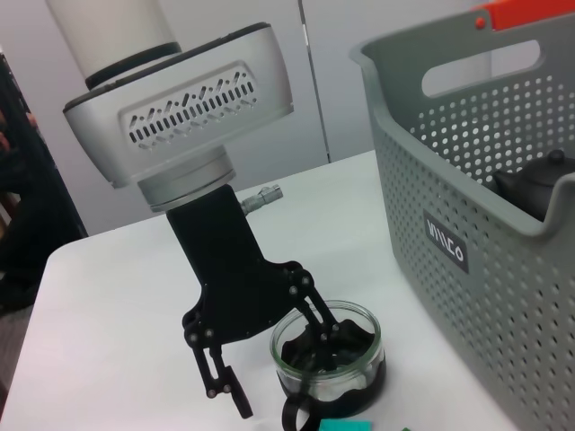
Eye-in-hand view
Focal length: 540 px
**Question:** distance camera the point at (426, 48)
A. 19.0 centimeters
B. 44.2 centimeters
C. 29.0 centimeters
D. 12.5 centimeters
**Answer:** B. 44.2 centimeters

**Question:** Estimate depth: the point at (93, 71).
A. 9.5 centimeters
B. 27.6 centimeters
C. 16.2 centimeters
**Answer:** B. 27.6 centimeters

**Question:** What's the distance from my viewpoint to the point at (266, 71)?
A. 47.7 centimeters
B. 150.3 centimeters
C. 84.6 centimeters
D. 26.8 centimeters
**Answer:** D. 26.8 centimeters

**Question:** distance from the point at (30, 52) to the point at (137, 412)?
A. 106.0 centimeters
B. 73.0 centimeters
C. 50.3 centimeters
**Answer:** C. 50.3 centimeters

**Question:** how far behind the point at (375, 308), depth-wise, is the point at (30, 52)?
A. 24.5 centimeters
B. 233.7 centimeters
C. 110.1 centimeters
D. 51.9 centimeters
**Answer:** A. 24.5 centimeters

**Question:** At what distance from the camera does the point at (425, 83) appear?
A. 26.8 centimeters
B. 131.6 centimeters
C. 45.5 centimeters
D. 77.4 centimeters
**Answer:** D. 77.4 centimeters

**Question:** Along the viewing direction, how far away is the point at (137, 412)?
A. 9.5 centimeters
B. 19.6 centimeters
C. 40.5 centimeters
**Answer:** C. 40.5 centimeters

